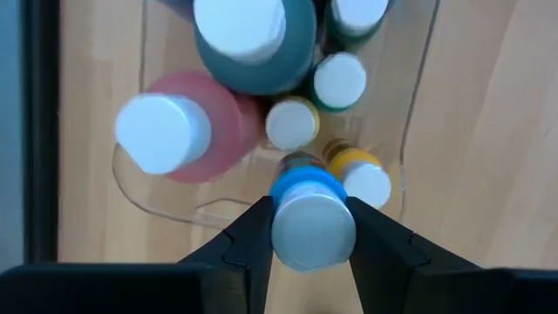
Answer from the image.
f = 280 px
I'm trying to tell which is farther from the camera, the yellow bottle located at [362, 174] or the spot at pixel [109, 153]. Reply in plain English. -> The spot at pixel [109, 153], I'd say.
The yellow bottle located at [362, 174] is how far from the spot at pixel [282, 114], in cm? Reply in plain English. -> About 5.6 cm, straight-line.
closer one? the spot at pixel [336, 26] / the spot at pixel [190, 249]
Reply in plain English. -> The spot at pixel [336, 26] is the nearer one.
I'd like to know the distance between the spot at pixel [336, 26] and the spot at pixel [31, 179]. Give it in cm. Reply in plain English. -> Around 31.0 cm.
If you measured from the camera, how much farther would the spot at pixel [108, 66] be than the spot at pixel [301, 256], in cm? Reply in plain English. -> About 17.2 cm further away.
